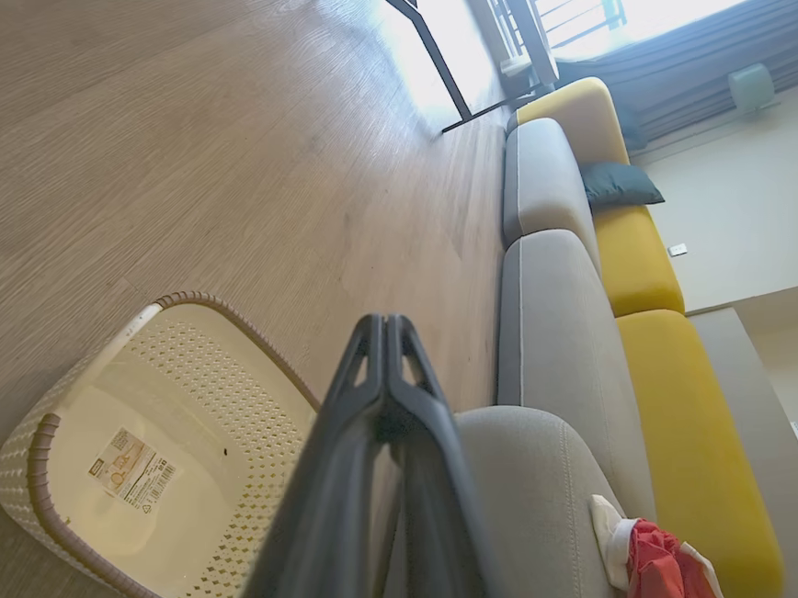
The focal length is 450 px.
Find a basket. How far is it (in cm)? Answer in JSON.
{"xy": [146, 460], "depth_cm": 48.4}
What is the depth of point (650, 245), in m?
2.376
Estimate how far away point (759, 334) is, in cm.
239.4
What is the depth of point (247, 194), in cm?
75.6
